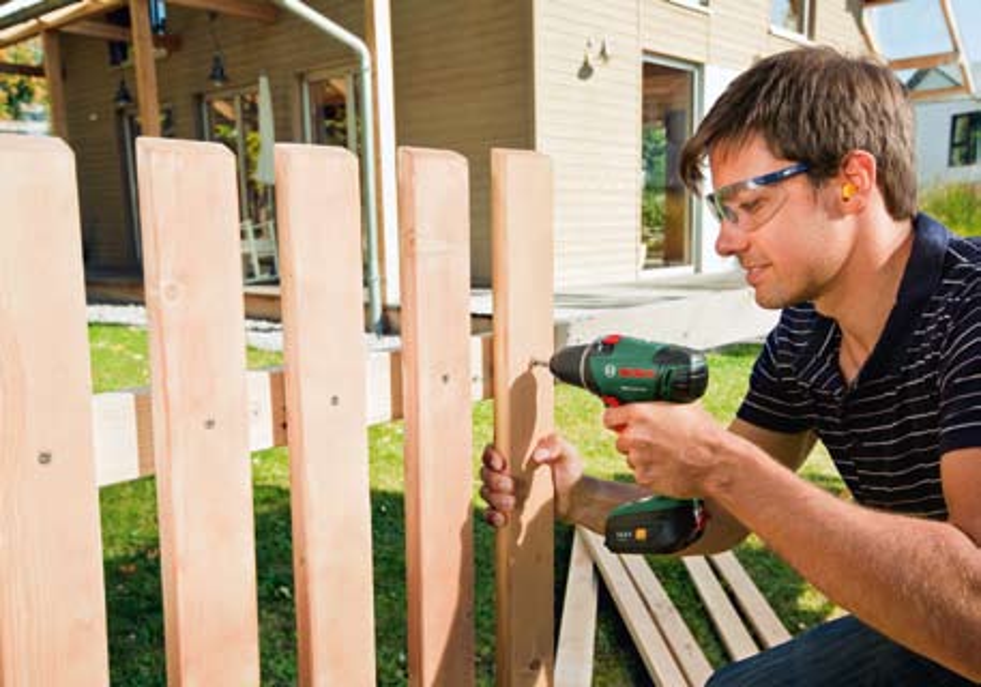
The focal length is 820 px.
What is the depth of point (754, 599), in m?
2.957
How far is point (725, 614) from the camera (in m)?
2.892
